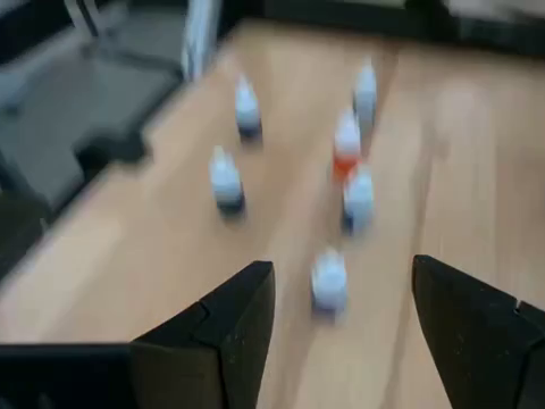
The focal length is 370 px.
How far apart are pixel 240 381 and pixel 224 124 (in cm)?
26.6

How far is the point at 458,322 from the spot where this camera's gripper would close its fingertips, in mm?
37

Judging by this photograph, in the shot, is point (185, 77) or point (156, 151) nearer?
point (156, 151)

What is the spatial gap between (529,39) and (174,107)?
348 mm

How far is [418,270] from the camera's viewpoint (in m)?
0.097

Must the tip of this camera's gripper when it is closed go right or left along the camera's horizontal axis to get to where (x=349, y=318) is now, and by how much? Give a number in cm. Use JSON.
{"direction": "right", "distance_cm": 2.1}

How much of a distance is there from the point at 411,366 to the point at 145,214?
0.190 metres

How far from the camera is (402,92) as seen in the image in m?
0.325

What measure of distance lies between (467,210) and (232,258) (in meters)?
0.160

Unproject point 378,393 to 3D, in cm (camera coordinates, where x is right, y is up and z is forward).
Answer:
(5.2, -9.2, 17.3)

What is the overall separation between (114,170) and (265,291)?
0.774 ft

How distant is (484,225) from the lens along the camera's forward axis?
8.99 inches

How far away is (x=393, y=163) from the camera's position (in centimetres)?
27.1

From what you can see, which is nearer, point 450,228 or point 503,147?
point 450,228

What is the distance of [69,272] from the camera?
0.765 feet

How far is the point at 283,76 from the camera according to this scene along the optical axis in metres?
0.352

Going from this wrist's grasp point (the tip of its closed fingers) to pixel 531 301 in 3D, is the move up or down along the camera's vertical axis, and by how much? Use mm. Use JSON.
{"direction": "down", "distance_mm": 36}

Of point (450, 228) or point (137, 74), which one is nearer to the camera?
point (450, 228)

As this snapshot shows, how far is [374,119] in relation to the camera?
0.994 feet

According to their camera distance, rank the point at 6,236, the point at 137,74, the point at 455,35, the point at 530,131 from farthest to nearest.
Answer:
the point at 137,74, the point at 455,35, the point at 530,131, the point at 6,236

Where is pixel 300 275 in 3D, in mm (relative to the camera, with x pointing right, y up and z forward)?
(17, -42, 218)

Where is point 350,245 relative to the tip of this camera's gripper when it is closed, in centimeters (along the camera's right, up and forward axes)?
(2.8, -0.7, 12.1)

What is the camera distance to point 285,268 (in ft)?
0.726

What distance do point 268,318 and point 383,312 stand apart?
12.8cm

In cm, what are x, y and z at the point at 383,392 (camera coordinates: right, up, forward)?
(5.4, -9.2, 17.3)

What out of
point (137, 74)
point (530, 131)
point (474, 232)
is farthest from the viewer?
point (137, 74)

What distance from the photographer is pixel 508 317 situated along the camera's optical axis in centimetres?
6.3
